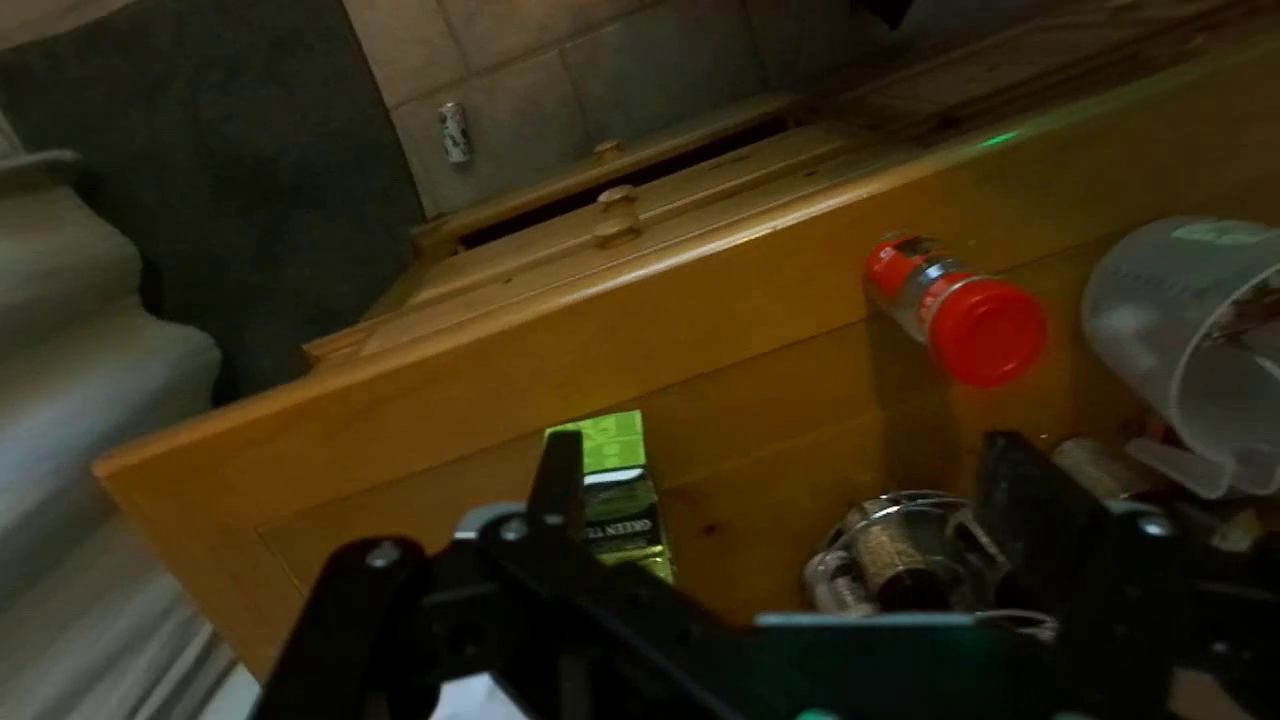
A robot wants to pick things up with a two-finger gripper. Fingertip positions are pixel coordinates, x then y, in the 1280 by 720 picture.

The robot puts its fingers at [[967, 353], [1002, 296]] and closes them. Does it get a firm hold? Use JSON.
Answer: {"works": false, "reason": "too_narrow"}

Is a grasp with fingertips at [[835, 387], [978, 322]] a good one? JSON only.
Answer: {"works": false, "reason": "finger_hits_object"}

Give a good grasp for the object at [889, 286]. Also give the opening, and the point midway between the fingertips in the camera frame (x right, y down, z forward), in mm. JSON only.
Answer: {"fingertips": [[921, 373], [1022, 266]], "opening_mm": 75, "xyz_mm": [176, -23, 396]}

